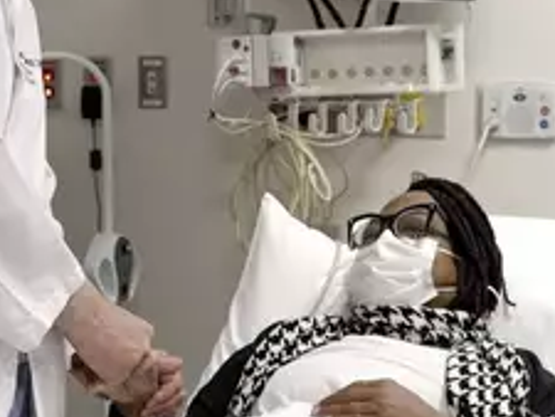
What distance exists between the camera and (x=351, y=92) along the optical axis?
278 cm

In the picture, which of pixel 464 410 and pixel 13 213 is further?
pixel 464 410

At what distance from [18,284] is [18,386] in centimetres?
15

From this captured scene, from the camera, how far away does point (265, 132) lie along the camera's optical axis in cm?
299

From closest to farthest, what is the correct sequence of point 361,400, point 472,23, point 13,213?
point 13,213
point 361,400
point 472,23

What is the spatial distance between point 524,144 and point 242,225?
0.64m

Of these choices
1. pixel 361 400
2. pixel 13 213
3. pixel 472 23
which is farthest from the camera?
pixel 472 23

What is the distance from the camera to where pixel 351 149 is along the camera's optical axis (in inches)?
117

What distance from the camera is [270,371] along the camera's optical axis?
209 cm

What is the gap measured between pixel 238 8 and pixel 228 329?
879mm

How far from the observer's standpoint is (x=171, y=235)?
10.3 ft

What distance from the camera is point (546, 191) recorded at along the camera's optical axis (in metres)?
2.84

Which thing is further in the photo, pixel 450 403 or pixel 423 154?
pixel 423 154

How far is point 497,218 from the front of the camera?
2.60 meters

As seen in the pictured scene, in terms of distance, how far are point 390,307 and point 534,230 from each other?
482 millimetres

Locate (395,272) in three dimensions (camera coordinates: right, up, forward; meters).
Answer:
(0.18, -0.10, 2.09)

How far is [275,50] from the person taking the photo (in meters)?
2.80

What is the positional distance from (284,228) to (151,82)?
0.73m

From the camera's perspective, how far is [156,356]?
1.48 meters

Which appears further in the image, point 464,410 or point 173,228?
point 173,228

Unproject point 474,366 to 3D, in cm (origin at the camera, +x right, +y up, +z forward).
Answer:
(28, -22, 196)

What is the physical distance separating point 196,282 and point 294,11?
66cm

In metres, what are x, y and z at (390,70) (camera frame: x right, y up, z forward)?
(0.22, 0.27, 2.72)
